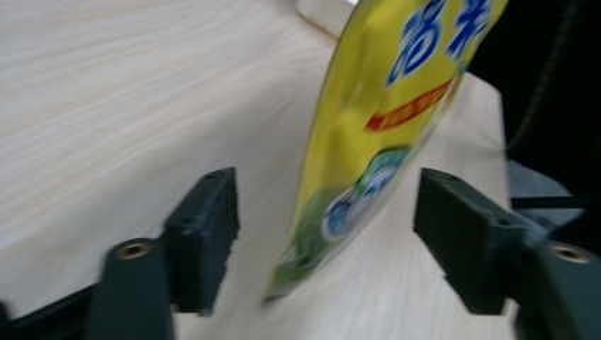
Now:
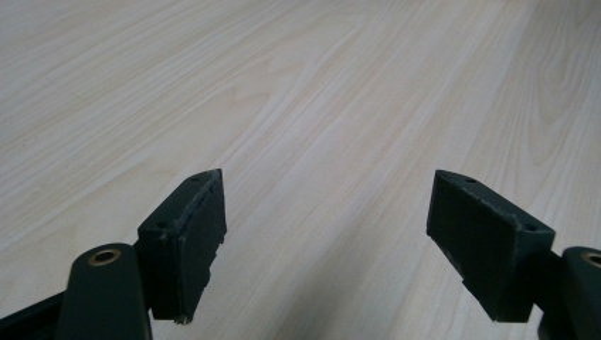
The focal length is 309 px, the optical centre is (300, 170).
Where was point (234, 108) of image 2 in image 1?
[156, 173]
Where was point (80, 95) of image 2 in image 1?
out of view
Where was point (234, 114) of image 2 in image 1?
[155, 180]
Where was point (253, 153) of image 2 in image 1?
hidden
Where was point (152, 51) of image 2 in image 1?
[58, 96]
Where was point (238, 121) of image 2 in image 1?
[160, 189]
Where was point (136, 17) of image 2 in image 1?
[40, 52]
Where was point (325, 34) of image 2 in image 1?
[255, 103]
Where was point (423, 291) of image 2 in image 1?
out of view
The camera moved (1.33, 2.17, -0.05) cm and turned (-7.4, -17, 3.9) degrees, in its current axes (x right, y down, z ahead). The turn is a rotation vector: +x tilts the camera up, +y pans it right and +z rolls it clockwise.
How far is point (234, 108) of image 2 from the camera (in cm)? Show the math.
Match in image 1: (156, 173)
Lens distortion: small
With the camera's turn undone = (156, 173) rotated by (7.4, 17, -3.9) degrees = (255, 140)
Shift in y = 140 − 108 = 32 px
Pixels from centre = 140 − 170 = -30 px
Depth = (focal length × move down − pixels from centre × move ahead) ÷ shift = (309 × 2.17 − (-30) × (-0.05)) ÷ 32 = (670.53 − 1.5) ÷ 32 = 669.03 ÷ 32 = 20.9 cm
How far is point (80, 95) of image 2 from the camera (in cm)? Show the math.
Match in image 1: out of view, so can't triangulate
Depth by eye ≈ 19.8 cm
